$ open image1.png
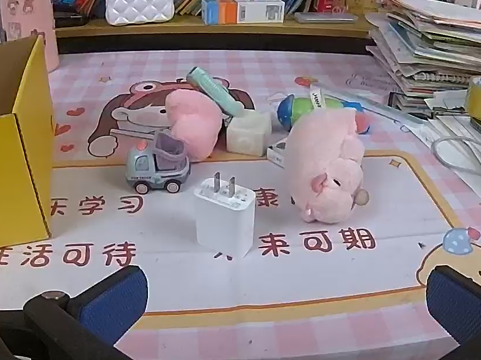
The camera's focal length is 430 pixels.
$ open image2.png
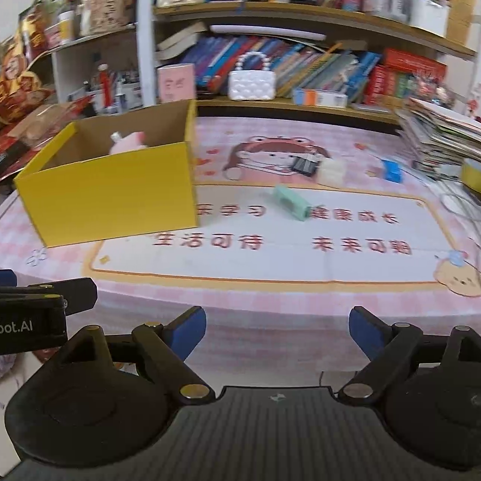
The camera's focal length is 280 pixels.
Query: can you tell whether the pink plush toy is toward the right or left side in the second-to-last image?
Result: Right
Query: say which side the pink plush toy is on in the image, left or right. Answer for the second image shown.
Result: Left
